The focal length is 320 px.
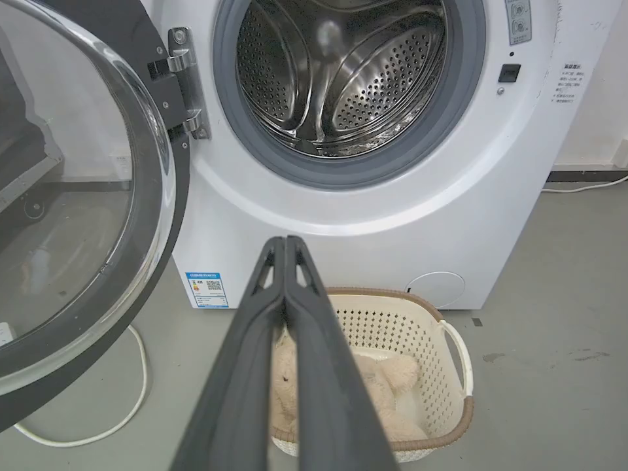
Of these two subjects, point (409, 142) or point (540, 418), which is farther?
point (540, 418)

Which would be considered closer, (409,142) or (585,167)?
(409,142)

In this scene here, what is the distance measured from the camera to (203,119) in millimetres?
430

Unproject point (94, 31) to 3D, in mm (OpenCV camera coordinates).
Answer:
(-193, -180, 257)

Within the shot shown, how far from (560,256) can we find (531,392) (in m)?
0.41

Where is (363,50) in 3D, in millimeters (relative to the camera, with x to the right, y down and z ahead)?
(109, -411, 700)

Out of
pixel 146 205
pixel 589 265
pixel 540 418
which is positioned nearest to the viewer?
pixel 146 205

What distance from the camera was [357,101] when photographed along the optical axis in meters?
0.76

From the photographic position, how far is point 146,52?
31.6cm

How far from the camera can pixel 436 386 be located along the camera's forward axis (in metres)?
0.50

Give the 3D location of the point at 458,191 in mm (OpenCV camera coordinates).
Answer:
(216, -66, 491)

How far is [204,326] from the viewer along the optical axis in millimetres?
673

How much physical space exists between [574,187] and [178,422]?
129.4cm

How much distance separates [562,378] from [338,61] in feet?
2.54

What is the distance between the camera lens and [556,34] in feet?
1.17

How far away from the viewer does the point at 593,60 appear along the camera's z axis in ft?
1.22

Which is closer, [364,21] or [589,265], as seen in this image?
[364,21]

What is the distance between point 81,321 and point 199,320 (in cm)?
41.7

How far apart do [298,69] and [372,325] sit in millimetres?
581

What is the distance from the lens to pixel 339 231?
54.2 centimetres

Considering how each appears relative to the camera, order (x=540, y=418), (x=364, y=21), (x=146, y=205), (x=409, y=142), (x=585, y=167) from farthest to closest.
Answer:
(x=585, y=167) > (x=364, y=21) > (x=540, y=418) > (x=409, y=142) > (x=146, y=205)

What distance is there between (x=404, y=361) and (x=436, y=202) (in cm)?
26.7

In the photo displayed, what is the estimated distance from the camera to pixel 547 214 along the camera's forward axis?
3.152ft
